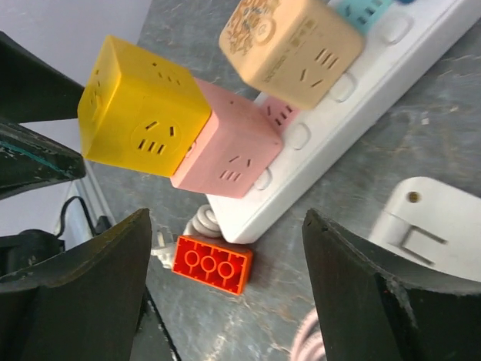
<question>Spin the picture half a turn in its own plane. Which side of the pink plug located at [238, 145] is the yellow cube located at [145, 110] on then, left or right?</question>
<answer>right</answer>
<question>Seen from the camera, is the motion right or left when the hand shifts sideways from where the pink plug is to where the white adapter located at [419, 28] is?</question>
<answer>right</answer>
<question>Suppose the image is rotated so its left edge becomes the top edge. Would the white adapter be above or below the yellow cube located at [145, 110]?</question>
<answer>below</answer>
<question>With a gradient filter shading the upper part of the frame, which of the white adapter or the yellow cube located at [145, 110] receives heavier shading?</question>
<answer>the white adapter</answer>
